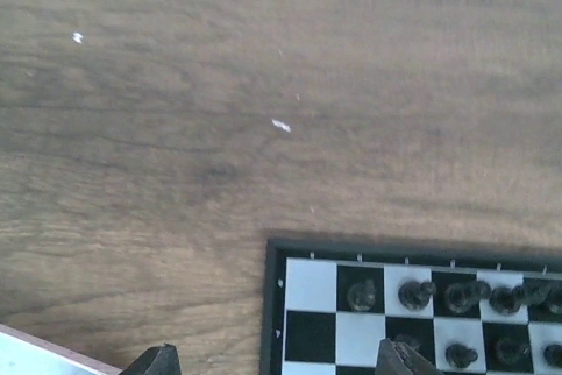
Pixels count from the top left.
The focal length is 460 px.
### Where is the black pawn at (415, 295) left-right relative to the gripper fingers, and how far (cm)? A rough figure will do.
Around 9 centimeters to the right.

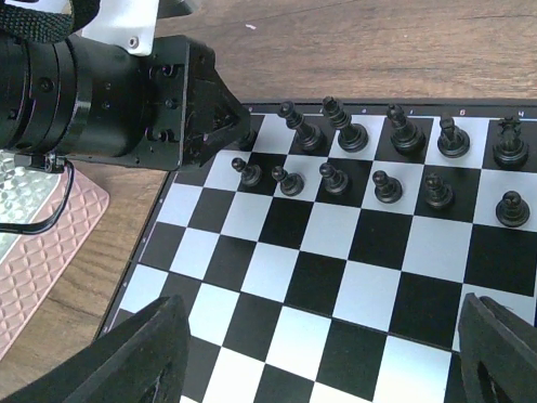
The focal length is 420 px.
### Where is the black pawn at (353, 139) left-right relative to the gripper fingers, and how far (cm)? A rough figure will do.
Around 2 centimeters to the right.

